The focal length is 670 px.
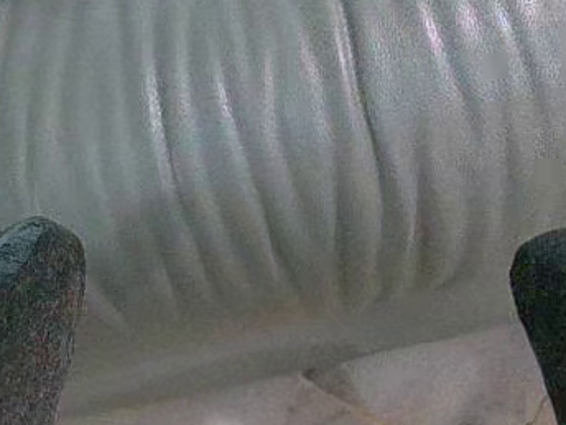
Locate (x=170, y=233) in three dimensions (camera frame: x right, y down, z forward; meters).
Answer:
(-0.054, 0.010, 0.307)

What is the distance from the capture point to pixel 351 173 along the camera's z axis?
0.297 m

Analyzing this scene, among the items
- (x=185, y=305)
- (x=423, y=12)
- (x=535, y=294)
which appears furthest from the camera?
(x=185, y=305)

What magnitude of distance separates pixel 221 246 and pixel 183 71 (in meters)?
0.084

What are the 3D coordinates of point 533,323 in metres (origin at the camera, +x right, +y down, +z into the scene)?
(0.037, 0.016, 0.098)

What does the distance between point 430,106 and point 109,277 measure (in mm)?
171

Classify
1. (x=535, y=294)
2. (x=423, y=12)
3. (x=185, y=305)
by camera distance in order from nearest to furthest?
(x=535, y=294)
(x=423, y=12)
(x=185, y=305)

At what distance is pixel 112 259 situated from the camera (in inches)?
12.30

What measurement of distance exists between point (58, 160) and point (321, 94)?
126 millimetres

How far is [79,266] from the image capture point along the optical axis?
0.321ft

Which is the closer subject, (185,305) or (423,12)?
(423,12)

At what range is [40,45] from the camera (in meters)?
0.333

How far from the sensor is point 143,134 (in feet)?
0.978

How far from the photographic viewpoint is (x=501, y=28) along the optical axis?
0.284 metres

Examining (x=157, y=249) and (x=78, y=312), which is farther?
(x=157, y=249)

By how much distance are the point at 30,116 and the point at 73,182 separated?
4.2 cm

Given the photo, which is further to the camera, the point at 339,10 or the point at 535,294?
the point at 339,10

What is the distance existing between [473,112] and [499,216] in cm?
5.4

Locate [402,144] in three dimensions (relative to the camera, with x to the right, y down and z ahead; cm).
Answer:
(5.2, -3.0, 29.3)

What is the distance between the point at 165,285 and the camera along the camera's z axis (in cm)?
32.4

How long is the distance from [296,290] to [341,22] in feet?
0.437

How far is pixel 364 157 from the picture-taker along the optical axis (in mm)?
295

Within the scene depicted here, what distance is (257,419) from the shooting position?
68.4 centimetres
